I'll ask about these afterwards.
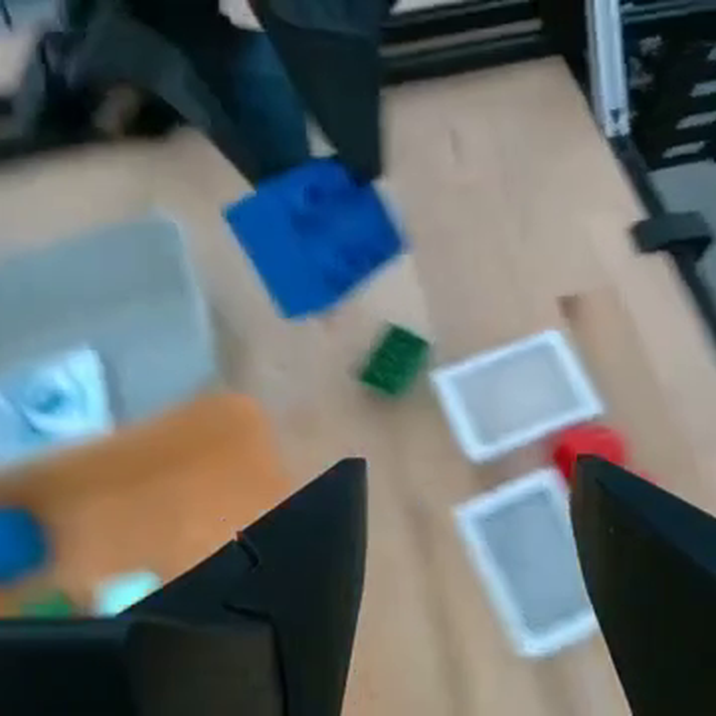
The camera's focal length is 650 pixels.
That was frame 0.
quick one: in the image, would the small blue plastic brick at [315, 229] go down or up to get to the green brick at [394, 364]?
down
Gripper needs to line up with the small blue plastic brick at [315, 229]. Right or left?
left
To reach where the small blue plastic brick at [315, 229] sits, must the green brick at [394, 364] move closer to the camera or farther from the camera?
closer
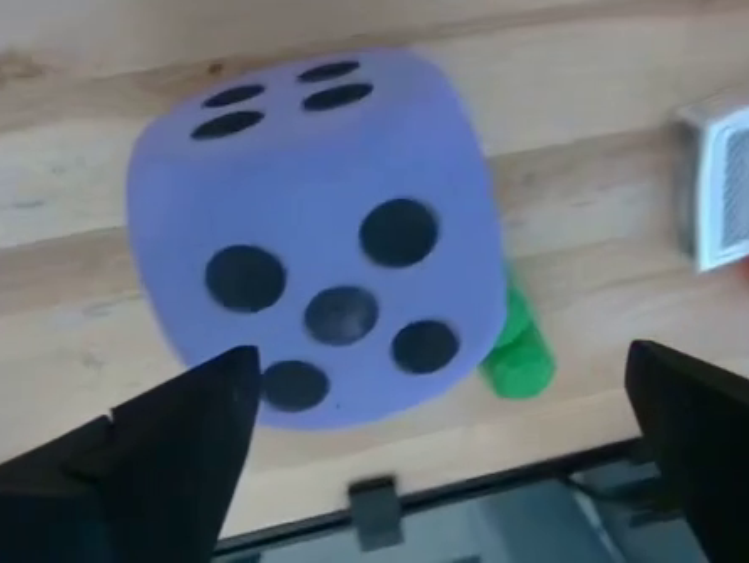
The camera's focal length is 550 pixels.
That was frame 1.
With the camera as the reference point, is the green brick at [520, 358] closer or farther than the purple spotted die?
farther
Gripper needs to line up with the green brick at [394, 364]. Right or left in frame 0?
left
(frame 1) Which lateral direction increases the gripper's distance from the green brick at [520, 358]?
left
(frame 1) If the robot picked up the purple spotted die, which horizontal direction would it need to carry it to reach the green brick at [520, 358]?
right
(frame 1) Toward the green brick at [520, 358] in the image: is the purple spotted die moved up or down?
down
